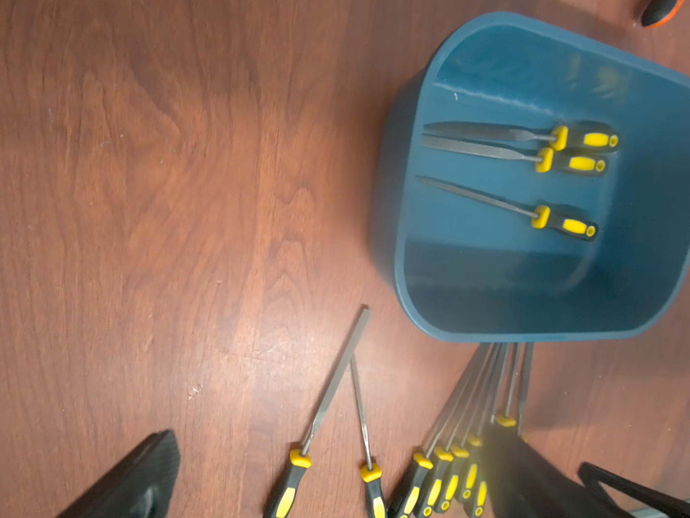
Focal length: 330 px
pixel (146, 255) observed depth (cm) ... 19.6
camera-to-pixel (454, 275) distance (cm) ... 26.7
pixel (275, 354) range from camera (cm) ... 23.7
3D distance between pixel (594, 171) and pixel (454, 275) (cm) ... 13.9
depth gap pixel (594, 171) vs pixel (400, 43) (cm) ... 5.5
